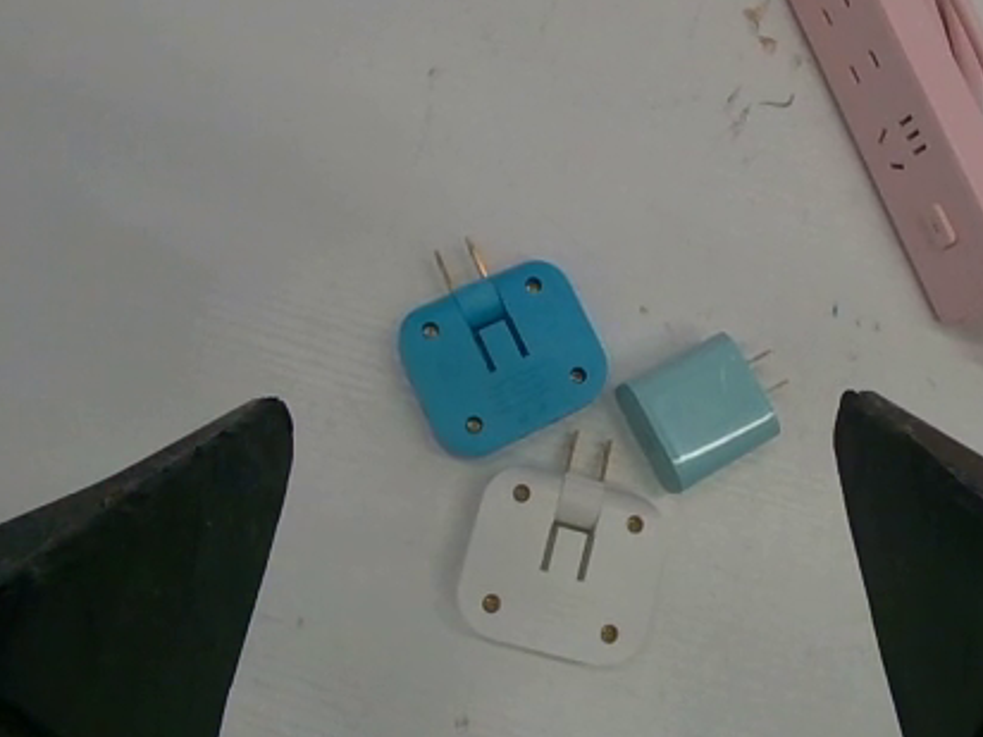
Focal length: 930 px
how wide would u say the teal plug at pixel (700,411) is
No need to be exact. Use a full sentence. Edge to edge, the teal plug at pixel (700,411) spans 46 mm.
What's the range from the camera to the blue plug at pixel (502,354)? No need to be exact. Use a full sentence. The photo places the blue plug at pixel (502,354) at a depth of 320 mm.
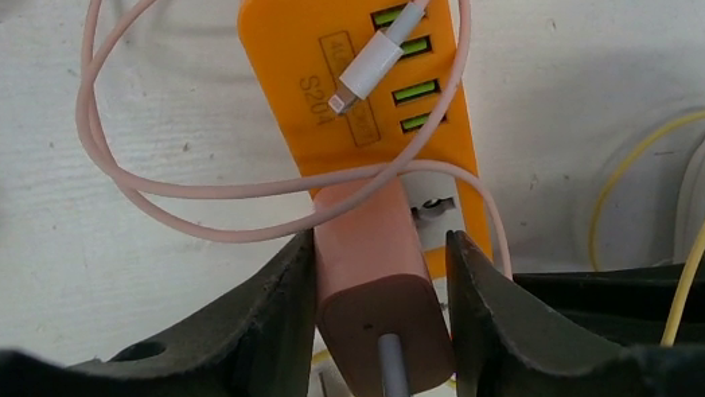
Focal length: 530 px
What's the range from the camera to the white USB connector at pixel (367,70)? No need to be exact. Use a full sentence. The photo places the white USB connector at pixel (367,70) at a depth of 125 mm.
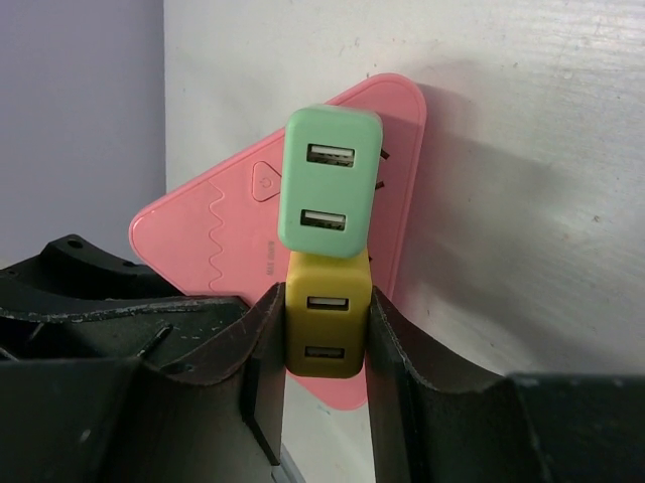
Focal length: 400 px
What's the range from the camera to the yellow plug? No need to be exact. Use a full sentence. The photo places the yellow plug at a depth of 119 mm.
